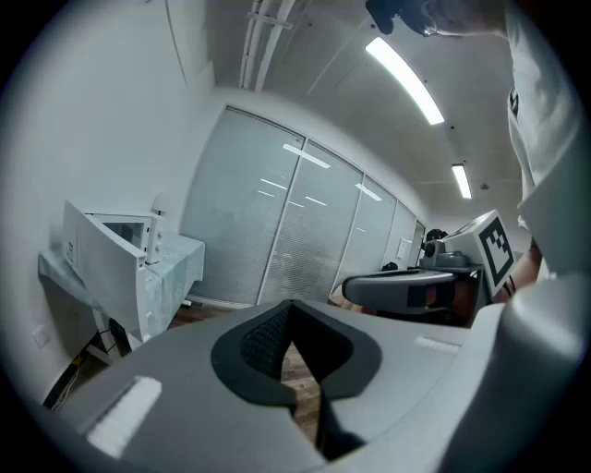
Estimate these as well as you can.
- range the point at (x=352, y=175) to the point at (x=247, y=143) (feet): 5.0
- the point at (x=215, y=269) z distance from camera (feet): 4.6
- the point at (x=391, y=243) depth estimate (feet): 8.4
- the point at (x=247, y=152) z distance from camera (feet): 4.4
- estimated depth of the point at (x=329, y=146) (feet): 5.6
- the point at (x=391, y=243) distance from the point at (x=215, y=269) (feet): 10.4
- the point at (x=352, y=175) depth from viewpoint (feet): 6.3
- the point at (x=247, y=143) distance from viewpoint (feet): 4.4
